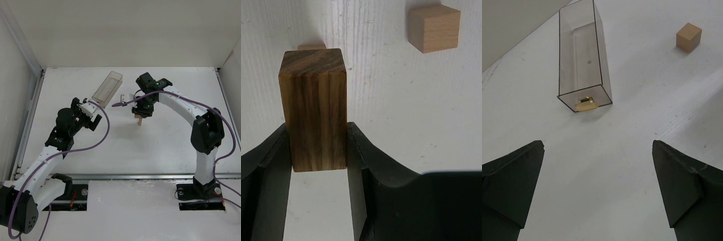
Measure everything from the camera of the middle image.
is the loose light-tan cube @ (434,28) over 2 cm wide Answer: yes
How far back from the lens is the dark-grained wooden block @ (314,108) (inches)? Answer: Maybe 4.7 in.
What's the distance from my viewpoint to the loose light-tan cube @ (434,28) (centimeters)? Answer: About 19.8 cm.
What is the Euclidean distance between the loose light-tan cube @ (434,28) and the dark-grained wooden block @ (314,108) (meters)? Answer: It's about 0.132 m.
